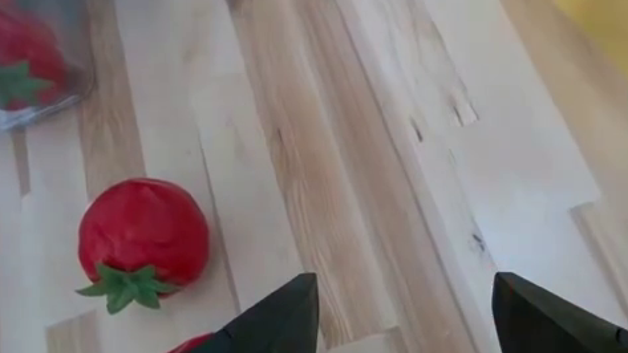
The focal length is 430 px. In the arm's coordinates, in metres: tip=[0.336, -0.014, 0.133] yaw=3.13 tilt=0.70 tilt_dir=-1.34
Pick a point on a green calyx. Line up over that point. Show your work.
Green calyx: pixel (126, 288)
Spot straight below the gripper: (435, 330)
Offset right in the image ~ -0.155 m
Offset up in the image ~ 0.018 m
Image right, in the arm's axes = (cos(yaw), sin(yaw)) = (cos(3.13), sin(3.13)) = (-1.000, 0.012)
Image up, in the arm's axes = (-sin(yaw), cos(yaw)) = (-0.012, -1.000)
Move = offset right * image right + offset up * image up = -0.155 * (-1.000, 0.012) + 0.018 * (-0.012, -1.000) = (0.155, -0.020) m
Target = tip + move = (0.336, -0.014) + (0.155, -0.020) = (0.491, -0.034) m
Distance to move = sqrt(0.155**2 + (-0.020)**2) = 0.156 m
Lined up to begin with (within 0.02 m)? 0.156 >= 0.02, so no
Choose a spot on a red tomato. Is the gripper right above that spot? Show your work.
Red tomato: pixel (144, 236)
Spot straight below the gripper: (435, 330)
Offset right in the image ~ -0.139 m
Offset up in the image ~ 0.041 m
Image right, in the arm's axes = (cos(yaw), sin(yaw)) = (cos(3.13), sin(3.13)) = (-1.000, 0.012)
Image up, in the arm's axes = (-sin(yaw), cos(yaw)) = (-0.012, -1.000)
Move = offset right * image right + offset up * image up = -0.139 * (-1.000, 0.012) + 0.041 * (-0.012, -1.000) = (0.139, -0.043) m
Target = tip + move = (0.336, -0.014) + (0.139, -0.043) = (0.475, -0.057) m
Distance to move = sqrt(0.139**2 + (-0.043)**2) = 0.145 m
Lined up (within 0.02 m)? 0.145 >= 0.02, so no
